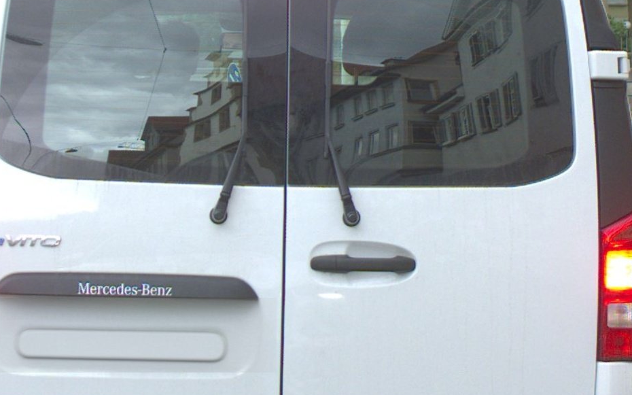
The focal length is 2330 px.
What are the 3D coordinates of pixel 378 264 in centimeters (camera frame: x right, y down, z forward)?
(15, 15, 543)

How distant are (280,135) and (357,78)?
23cm

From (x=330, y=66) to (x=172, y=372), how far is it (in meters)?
0.79

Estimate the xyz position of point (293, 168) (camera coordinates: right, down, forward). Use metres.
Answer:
(-0.05, -0.07, 5.41)

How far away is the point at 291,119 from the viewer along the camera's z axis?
17.7 feet

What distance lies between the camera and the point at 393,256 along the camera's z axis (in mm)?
5474

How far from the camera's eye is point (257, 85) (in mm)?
5362

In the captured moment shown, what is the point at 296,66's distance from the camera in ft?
17.8

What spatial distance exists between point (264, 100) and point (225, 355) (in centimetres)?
60

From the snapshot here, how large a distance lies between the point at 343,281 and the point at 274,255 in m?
0.17

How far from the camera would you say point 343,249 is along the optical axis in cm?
544

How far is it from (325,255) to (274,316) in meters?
0.19

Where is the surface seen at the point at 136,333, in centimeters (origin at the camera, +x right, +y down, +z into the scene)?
(-42, 32, 544)

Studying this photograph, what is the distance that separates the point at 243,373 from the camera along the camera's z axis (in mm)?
5473

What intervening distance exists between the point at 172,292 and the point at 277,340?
0.89 ft

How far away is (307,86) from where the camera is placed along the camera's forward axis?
17.9ft

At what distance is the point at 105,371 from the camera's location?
214 inches

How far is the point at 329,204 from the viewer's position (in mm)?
5448
